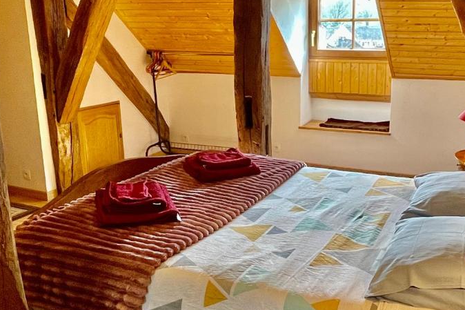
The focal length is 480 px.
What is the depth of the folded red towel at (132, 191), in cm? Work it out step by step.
Endpoints: (108, 193), (149, 191)
True size ≈ 18.6 cm
Size in pixels = √((149 − 108)² + (193 − 191)²) = 41 px
Depth = focal length × true size / size in pixels = 480 × 18.6 / 41 = 217.8 cm
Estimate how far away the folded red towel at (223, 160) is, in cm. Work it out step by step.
Endpoints: (196, 163), (248, 157)
True size ≈ 30.3 cm
Size in pixels = √((248 − 196)² + (163 − 157)²) = 52 px
Depth = focal length × true size / size in pixels = 480 × 30.3 / 52 = 279.7 cm
